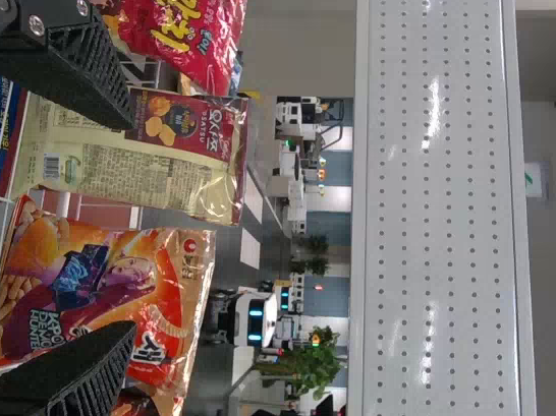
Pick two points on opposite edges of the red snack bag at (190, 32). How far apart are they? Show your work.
Physical size ≈ 14.4 cm
Edge pixels: (117, 20), (239, 40)
Size in the image = √((239 − 117)² + (40 − 20)²) = 124 px
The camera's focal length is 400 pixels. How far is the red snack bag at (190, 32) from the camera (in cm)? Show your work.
Depth = focal length × physical size / size in the image = 400 × 14.4 / 124 = 46.5 cm
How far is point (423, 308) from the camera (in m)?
0.441
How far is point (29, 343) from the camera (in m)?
0.370
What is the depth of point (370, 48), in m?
0.484
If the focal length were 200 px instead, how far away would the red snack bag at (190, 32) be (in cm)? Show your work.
Depth = focal length × physical size / size in the image = 200 × 14.4 / 124 = 23.2 cm
